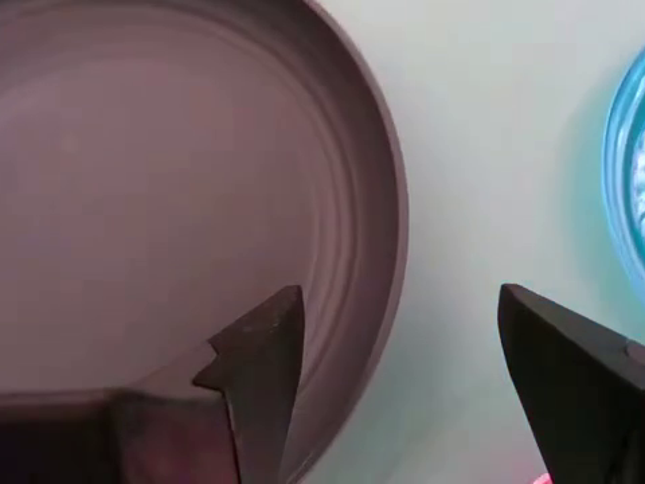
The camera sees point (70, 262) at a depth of 157 millimetres.
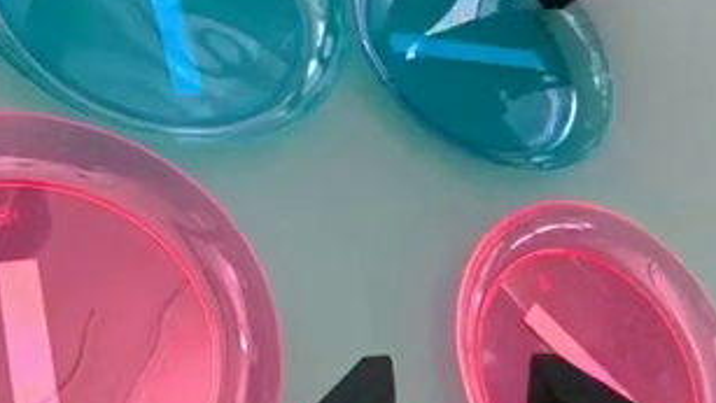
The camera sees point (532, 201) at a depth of 363 millimetres.
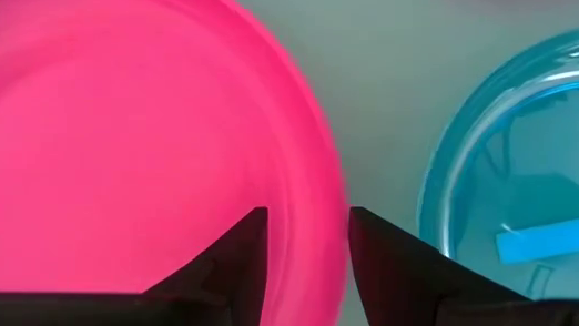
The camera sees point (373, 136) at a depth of 138 millimetres.
